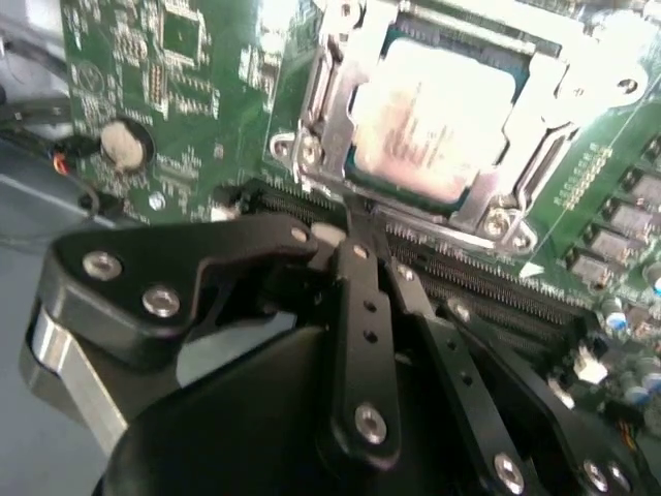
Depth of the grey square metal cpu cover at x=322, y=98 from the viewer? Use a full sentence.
The distance between the lens and the grey square metal cpu cover at x=322, y=98 is 135 millimetres.
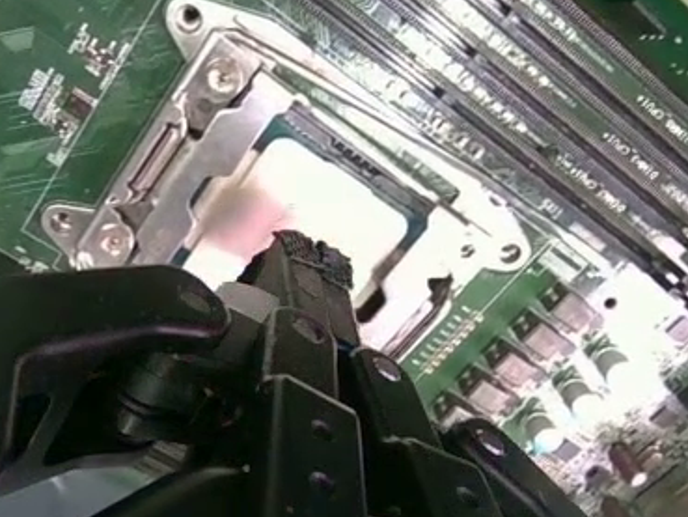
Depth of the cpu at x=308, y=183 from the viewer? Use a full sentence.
The distance between the lens and the cpu at x=308, y=183 is 168 millimetres.
